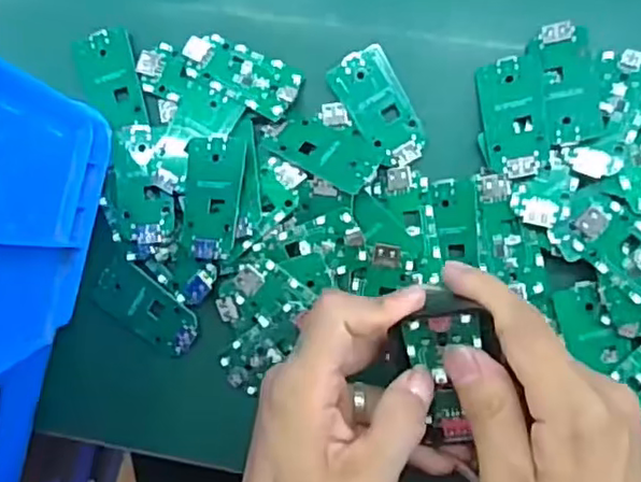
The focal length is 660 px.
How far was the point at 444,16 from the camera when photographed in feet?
1.174

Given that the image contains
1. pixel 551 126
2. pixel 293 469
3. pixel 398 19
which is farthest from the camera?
pixel 398 19

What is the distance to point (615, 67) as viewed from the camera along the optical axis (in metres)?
0.326

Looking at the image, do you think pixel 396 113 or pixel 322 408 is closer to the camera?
pixel 322 408

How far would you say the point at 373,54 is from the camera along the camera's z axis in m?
0.347

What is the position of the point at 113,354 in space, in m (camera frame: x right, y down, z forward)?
(-0.122, 0.067, 0.389)

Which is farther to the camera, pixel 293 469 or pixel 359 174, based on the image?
pixel 359 174

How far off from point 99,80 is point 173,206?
0.276 feet

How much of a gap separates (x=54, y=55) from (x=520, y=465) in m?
0.318

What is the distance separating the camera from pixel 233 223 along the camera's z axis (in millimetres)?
338

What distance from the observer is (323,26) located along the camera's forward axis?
1.185 feet

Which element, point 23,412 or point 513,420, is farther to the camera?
point 23,412

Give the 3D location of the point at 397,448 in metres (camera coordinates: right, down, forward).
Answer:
(0.031, 0.083, 0.265)

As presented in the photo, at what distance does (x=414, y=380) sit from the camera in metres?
0.283

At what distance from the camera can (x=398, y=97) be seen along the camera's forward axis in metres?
0.348

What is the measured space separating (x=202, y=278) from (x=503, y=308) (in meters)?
0.162

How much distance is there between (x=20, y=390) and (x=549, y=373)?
0.266 meters

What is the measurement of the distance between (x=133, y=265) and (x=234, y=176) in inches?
3.06

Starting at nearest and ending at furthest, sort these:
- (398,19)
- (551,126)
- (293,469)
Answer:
1. (293,469)
2. (551,126)
3. (398,19)

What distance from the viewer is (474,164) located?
341 mm

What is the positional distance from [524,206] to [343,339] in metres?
0.129

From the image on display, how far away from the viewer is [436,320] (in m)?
0.276

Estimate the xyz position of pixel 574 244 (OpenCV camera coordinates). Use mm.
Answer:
(124, 2, 323)
